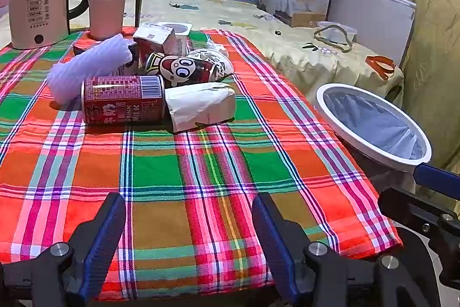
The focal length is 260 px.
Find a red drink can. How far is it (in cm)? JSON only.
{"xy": [112, 100], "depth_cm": 25.0}
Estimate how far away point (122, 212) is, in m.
0.110
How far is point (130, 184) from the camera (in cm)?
21.2
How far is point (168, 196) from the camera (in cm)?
20.7
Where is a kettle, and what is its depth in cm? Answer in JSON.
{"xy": [40, 13], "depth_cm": 43.2}
